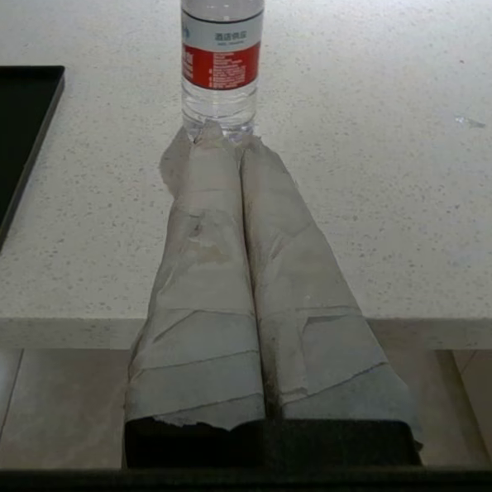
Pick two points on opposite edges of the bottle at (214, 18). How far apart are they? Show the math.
Physical size ~ 6.0 cm
Opposite edges: (182, 18), (262, 18)
Size in pixels = 262 - 182 = 80 px
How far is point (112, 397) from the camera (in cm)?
114.4
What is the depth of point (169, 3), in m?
0.673
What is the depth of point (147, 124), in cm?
49.3
